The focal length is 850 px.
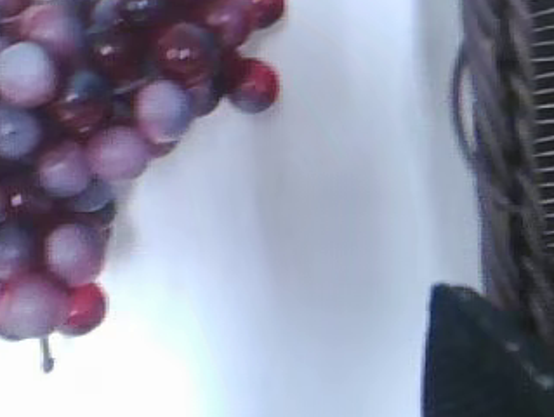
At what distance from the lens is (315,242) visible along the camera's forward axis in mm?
324

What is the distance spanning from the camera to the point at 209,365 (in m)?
0.326

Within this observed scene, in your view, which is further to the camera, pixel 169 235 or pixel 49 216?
pixel 169 235

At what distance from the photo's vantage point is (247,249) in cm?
32.0

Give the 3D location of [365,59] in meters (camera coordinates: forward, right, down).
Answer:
(0.313, 0.032, -0.054)

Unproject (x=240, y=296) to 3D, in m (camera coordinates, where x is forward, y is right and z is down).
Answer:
(0.323, -0.014, 0.032)

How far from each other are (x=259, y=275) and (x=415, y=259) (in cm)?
5.9

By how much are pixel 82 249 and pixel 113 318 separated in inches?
2.47

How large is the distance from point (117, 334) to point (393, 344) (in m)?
0.104

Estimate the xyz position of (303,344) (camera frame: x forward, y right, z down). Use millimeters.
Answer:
(331, 9, 51)

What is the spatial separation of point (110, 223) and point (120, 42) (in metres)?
0.081

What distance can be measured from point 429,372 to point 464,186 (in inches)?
8.45

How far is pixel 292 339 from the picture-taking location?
0.330 meters

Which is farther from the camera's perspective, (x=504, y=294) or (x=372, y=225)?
(x=372, y=225)

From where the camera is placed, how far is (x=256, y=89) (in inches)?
11.75

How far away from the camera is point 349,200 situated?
1.061 ft

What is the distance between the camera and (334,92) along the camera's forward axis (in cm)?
31.4

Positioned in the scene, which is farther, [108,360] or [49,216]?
[108,360]

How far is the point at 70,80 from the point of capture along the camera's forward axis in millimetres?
242

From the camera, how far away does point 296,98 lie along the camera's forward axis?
1.023 ft

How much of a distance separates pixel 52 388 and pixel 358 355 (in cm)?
11.5
